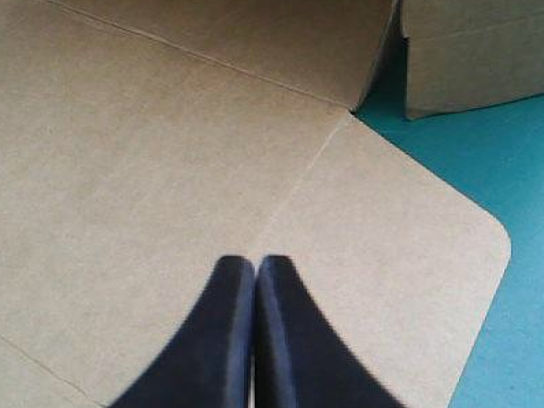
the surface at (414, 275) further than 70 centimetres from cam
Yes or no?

no

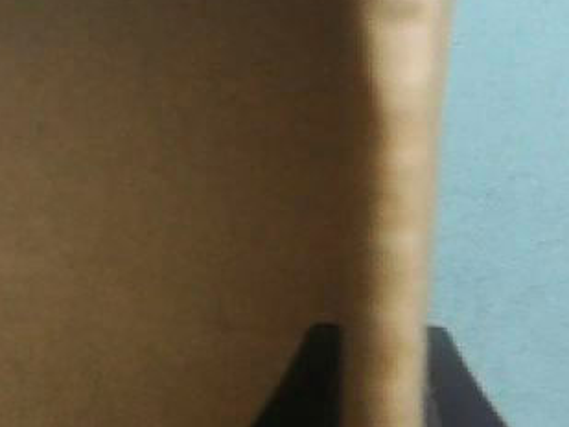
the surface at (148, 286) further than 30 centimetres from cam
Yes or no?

no

